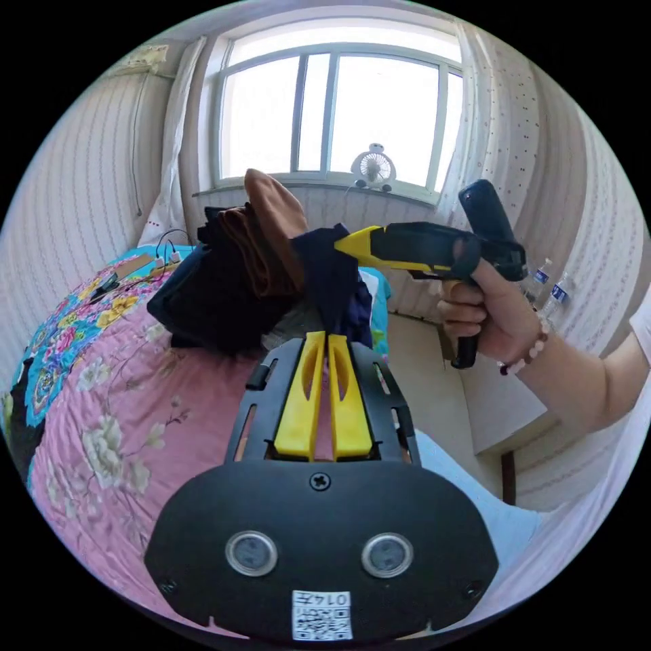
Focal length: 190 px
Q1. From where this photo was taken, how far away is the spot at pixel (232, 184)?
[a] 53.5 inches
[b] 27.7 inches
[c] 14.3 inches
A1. a

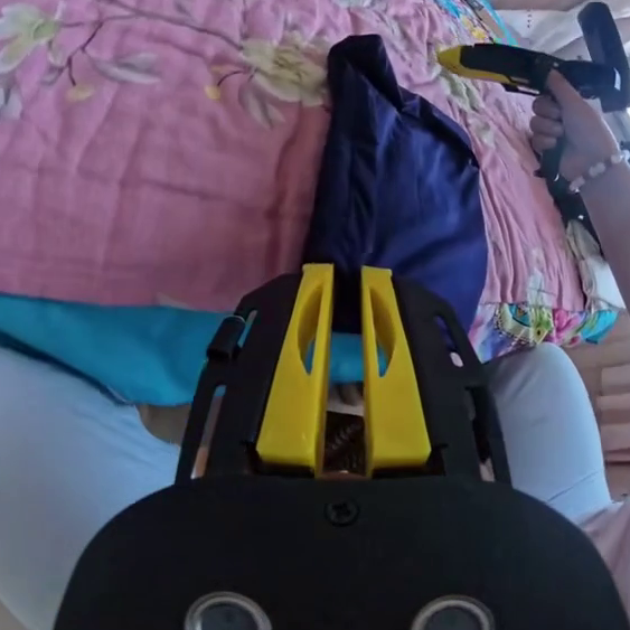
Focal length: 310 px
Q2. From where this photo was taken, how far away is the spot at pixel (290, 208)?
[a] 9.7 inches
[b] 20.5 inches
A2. a

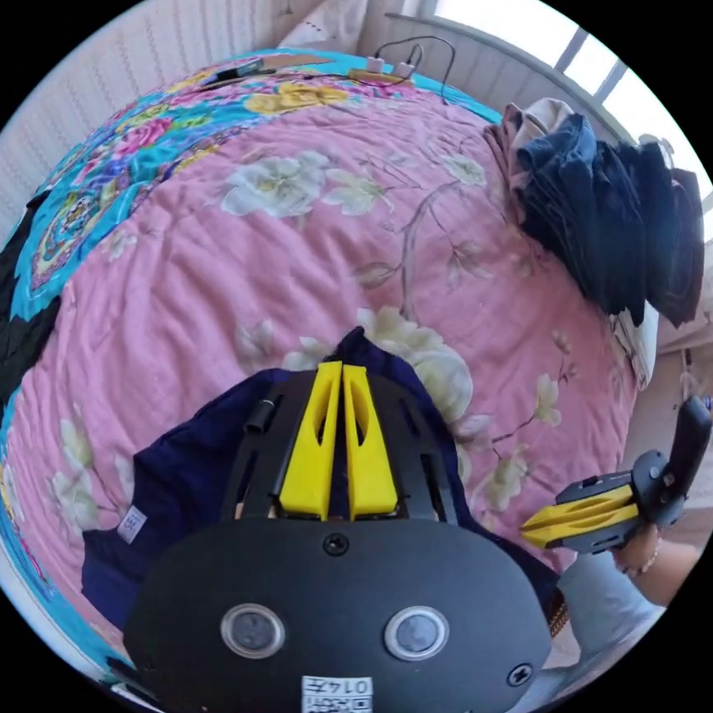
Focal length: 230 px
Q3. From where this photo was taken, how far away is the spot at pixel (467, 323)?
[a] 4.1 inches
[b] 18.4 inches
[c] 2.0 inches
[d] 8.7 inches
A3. d

